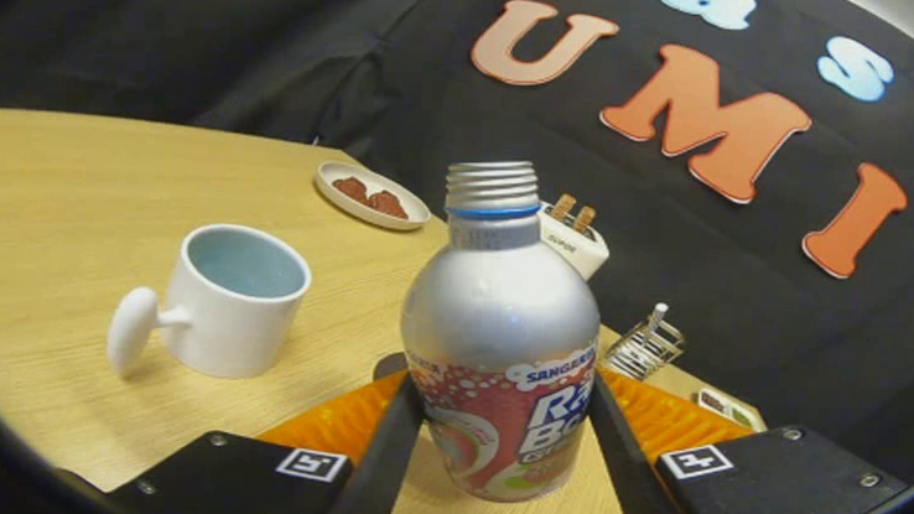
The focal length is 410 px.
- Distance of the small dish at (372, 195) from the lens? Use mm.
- 691 millimetres
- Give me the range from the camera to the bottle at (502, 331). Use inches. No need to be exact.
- 4 inches
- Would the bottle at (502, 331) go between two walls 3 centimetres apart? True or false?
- false
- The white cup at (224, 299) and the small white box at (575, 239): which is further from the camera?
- the small white box
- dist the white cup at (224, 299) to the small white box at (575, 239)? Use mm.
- 399 millimetres
